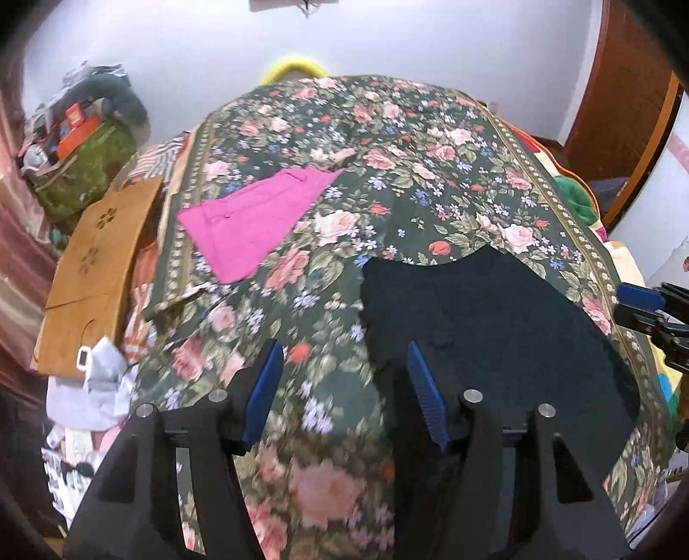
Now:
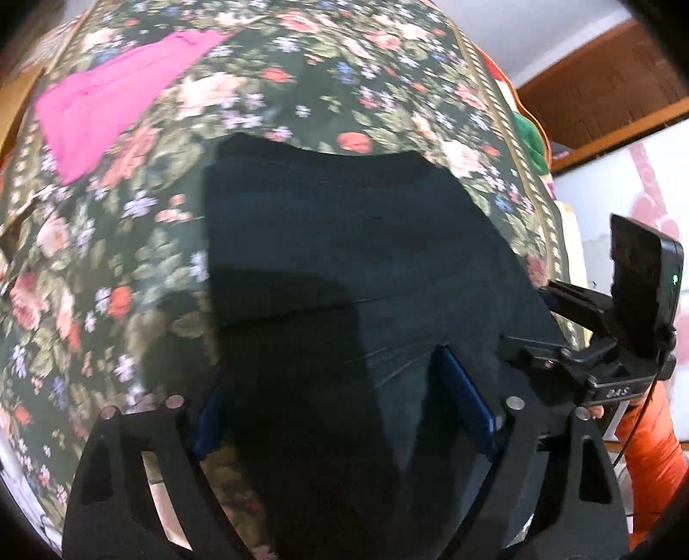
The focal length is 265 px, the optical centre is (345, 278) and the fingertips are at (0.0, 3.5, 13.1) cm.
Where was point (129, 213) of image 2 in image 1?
[300, 304]
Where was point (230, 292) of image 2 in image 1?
[383, 345]
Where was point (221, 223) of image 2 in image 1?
[376, 309]
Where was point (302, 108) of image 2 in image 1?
[400, 230]
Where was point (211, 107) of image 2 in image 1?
[342, 237]
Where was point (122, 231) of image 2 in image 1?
[297, 314]
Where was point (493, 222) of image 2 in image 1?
[550, 281]
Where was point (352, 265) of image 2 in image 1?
[459, 325]
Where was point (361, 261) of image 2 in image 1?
[464, 322]
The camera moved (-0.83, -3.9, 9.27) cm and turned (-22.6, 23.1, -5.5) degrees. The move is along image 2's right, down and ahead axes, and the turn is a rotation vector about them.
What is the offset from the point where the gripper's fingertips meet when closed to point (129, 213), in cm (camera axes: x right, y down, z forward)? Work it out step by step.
Same point in image 1: (300, 304)
Lens distortion: too large to triangulate
Depth by eye ≈ 11.7 cm
Right of the camera ≈ -13.0 cm
Down from the camera ≈ -3.9 cm
Offset = (right, down, depth) - fingertips = (-13.0, -3.9, 11.7) - (0.0, 3.5, 13.1) = (-13.0, -7.4, -1.4) cm
Between the fingers? no
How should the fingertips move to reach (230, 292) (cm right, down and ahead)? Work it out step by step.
Same point in image 1: (383, 345)
Lens distortion: small
Corrected for the turn = (383, 345) rotated by (22.6, -23.1, 5.5) degrees = (272, 236)
Disparity in y = 236 - 292 = -56 px
Pixels from centre = 236 - 278 = -42 px
Depth = (focal length × move down - pixels from centre × move ahead) / disparity = (265 × (-3.9) - (-42) × 9.27) / (-56) = (-1033.5 - (-389.34)) / (-56) = -644.16 / (-56) = 11.5 cm
Right of the camera ≈ -5.3 cm
Down from the camera ≈ 0.7 cm
Offset = (right, down, depth) - fingertips = (-5.3, 0.7, 11.5) - (0.0, 3.5, 13.1) = (-5.3, -2.8, -1.6) cm
Between the fingers? no
